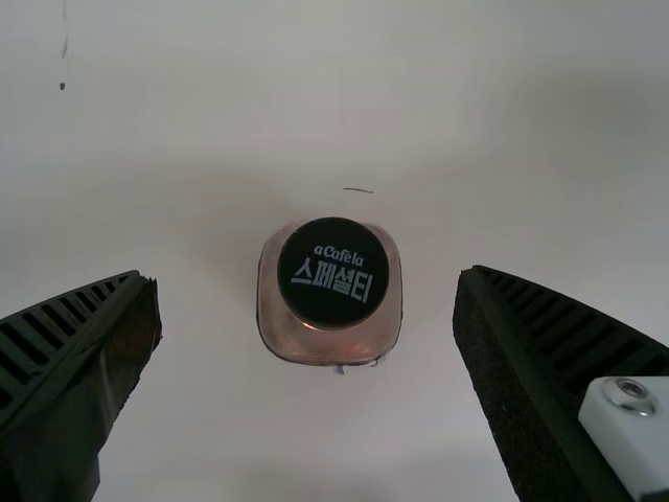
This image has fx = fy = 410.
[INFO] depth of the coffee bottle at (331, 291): 13.5 cm.
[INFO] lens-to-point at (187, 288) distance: 29.8 cm.
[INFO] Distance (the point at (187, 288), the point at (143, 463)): 12.0 cm.
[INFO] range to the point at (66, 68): 33.5 cm.
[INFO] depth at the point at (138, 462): 27.1 cm.
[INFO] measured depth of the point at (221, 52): 34.4 cm.
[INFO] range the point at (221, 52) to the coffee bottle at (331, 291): 29.1 cm.
